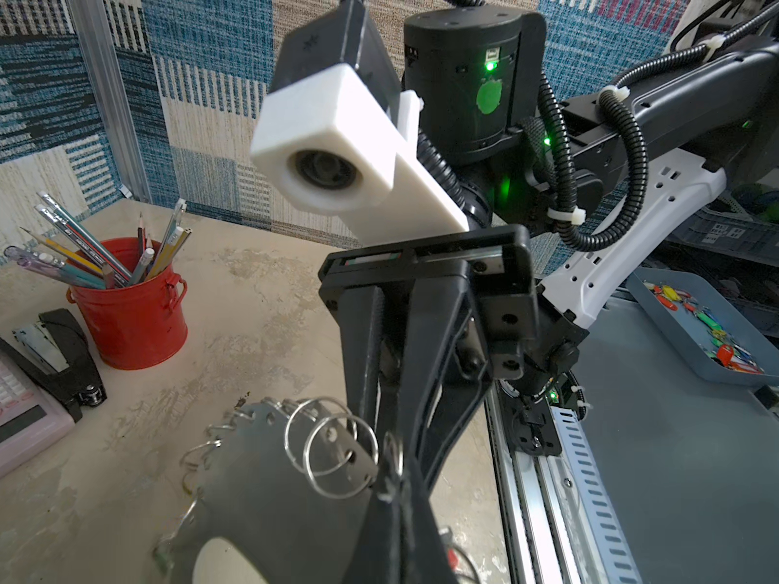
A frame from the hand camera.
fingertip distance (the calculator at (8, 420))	42.9 centimetres.
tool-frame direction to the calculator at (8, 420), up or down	Down.
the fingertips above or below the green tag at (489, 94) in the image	Below.
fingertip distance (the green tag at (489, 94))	15.9 centimetres.
